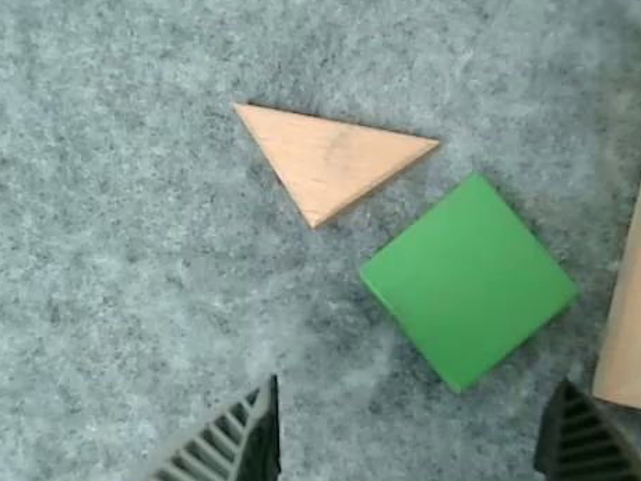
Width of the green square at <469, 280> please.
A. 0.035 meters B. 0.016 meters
A.
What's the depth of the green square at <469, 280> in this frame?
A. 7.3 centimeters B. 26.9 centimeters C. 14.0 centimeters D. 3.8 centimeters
C.
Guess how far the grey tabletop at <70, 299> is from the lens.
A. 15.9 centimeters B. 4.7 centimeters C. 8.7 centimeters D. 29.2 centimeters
A.
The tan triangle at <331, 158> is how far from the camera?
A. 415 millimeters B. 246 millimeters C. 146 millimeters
C.
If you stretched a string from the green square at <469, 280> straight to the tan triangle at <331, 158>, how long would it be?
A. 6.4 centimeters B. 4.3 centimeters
B.
